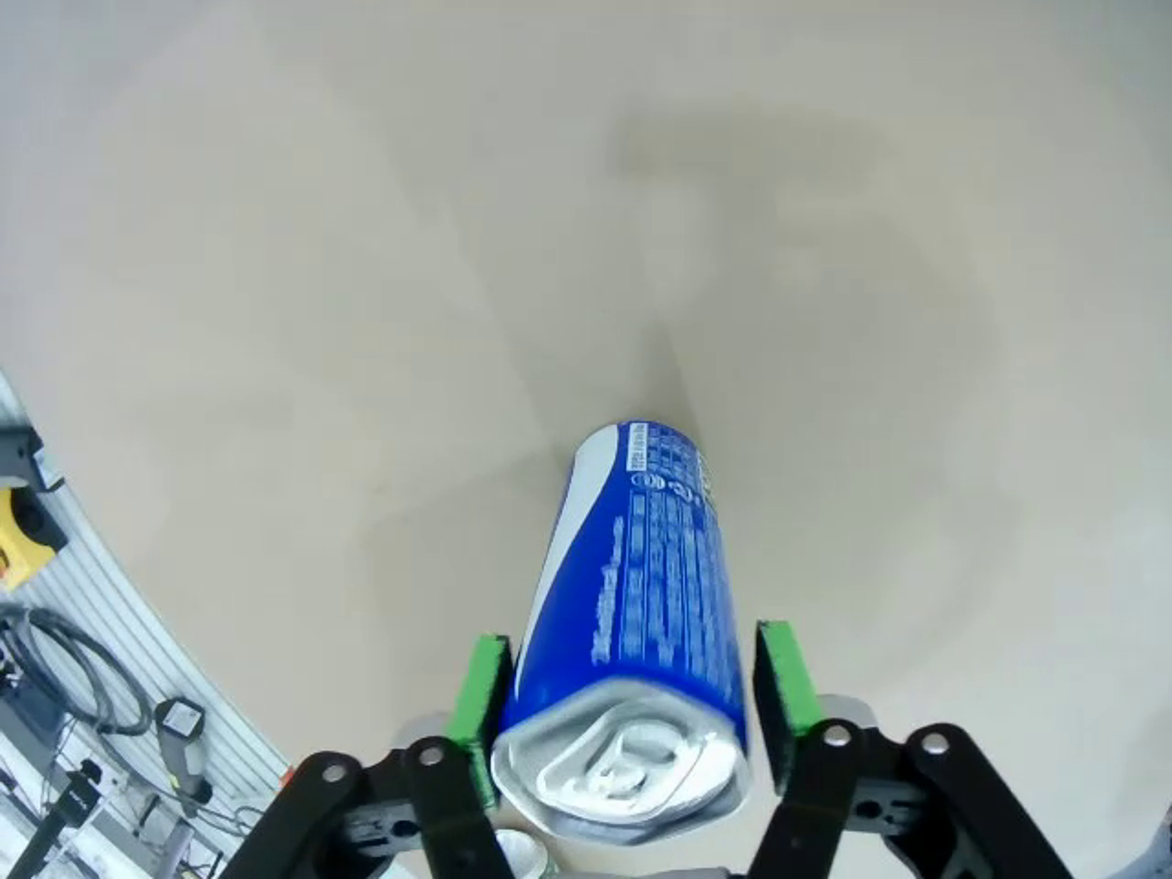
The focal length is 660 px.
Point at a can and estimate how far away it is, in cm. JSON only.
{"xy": [619, 749], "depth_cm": 10.6}
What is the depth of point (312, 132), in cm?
19.6
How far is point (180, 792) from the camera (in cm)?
59.5
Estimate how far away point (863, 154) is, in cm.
18.2
